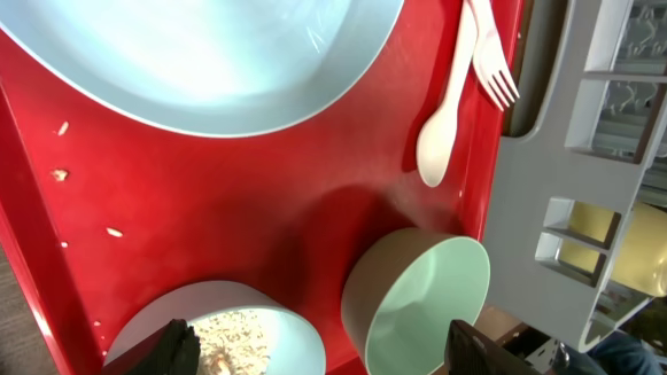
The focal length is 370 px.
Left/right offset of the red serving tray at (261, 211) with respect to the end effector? From here, 3.3 cm left.
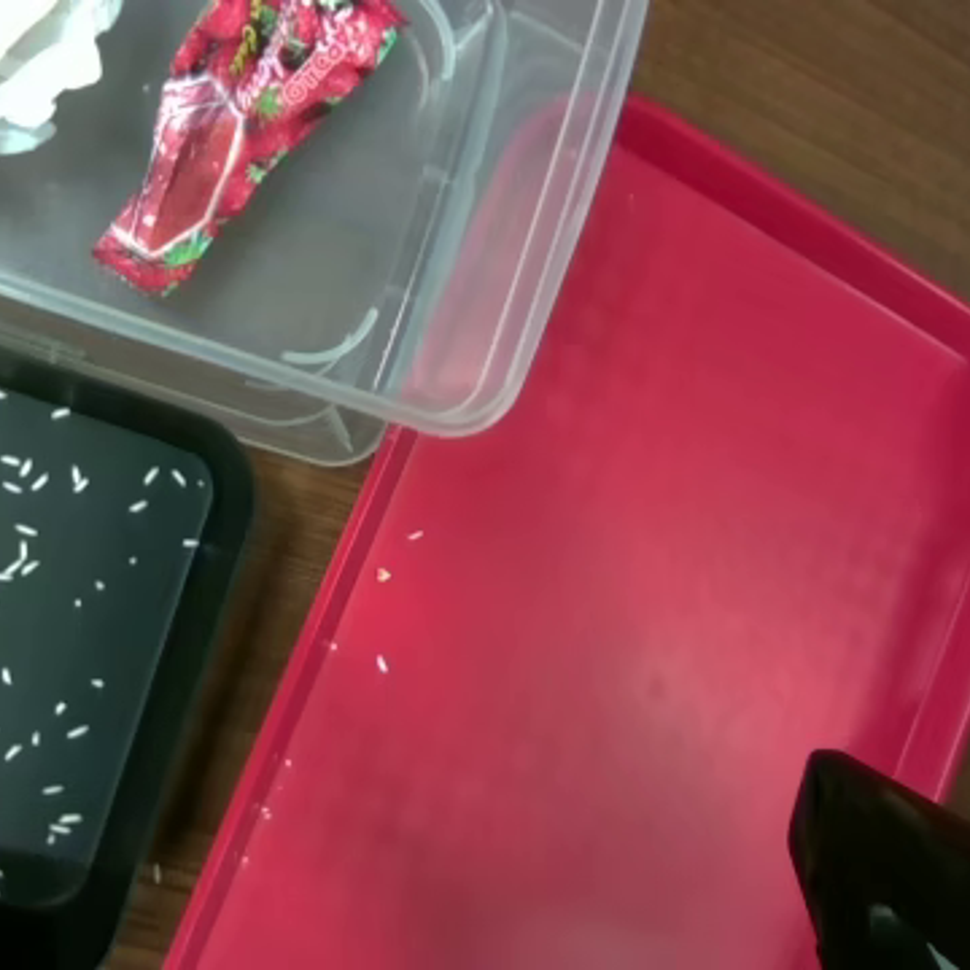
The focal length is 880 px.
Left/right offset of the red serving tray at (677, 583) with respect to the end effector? From here, 12.3 cm right.
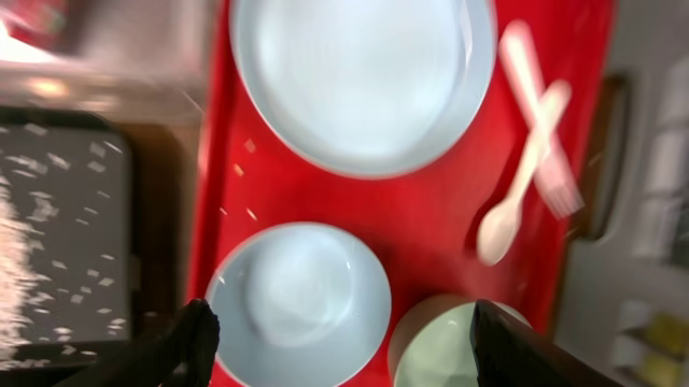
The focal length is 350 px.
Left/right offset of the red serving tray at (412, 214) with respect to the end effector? From here, 5.5 cm right.
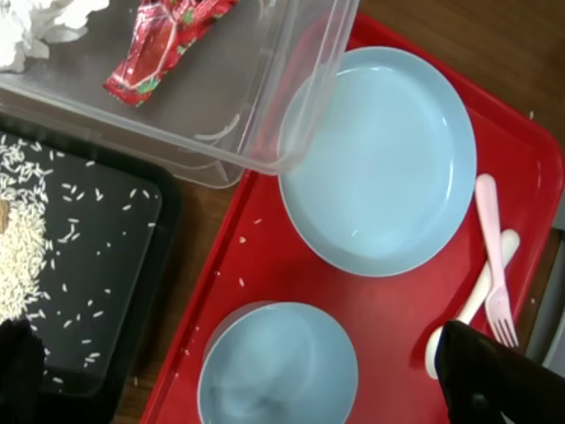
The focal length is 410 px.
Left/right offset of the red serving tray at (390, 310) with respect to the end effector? From here, 13.1 cm right.
